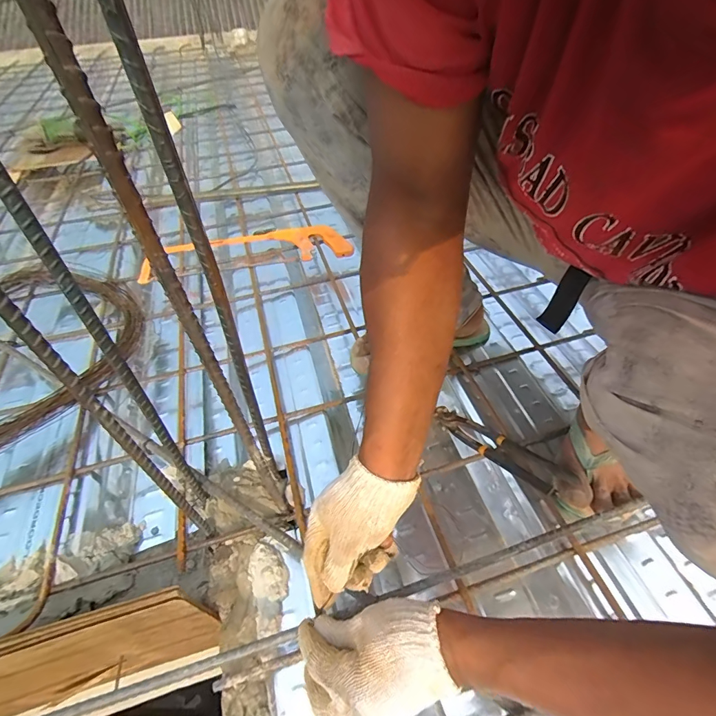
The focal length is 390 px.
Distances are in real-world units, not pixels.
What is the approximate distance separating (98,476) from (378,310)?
0.499 m

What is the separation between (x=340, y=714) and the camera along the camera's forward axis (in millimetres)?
317

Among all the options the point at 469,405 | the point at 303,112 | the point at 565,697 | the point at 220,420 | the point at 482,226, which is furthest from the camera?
the point at 220,420

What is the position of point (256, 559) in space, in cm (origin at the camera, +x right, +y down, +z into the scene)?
(-12.2, 24.1, 46.7)

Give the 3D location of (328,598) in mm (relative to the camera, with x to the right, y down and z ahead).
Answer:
(-29, 234, 379)

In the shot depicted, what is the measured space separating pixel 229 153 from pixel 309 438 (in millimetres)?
1145

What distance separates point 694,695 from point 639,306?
0.709 ft

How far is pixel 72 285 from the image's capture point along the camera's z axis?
28.8cm

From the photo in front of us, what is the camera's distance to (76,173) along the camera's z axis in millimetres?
1272

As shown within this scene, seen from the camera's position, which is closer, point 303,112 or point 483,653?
point 483,653

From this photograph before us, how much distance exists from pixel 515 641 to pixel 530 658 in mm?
15

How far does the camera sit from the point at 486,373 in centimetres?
64.4

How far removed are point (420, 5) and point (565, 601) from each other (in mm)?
574

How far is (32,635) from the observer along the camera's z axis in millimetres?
384

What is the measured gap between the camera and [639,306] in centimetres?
23.6

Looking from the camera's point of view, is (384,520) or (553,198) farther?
(384,520)

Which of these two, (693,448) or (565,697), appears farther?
(565,697)

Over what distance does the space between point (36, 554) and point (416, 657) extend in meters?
0.473

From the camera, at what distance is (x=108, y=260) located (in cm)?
89.5

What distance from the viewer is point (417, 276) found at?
337mm

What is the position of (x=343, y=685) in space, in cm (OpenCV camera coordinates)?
(-1.1, 26.0, 30.9)

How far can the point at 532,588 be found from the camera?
47.8 centimetres

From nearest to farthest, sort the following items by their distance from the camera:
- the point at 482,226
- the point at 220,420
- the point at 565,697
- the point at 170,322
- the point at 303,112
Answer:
1. the point at 565,697
2. the point at 303,112
3. the point at 482,226
4. the point at 220,420
5. the point at 170,322
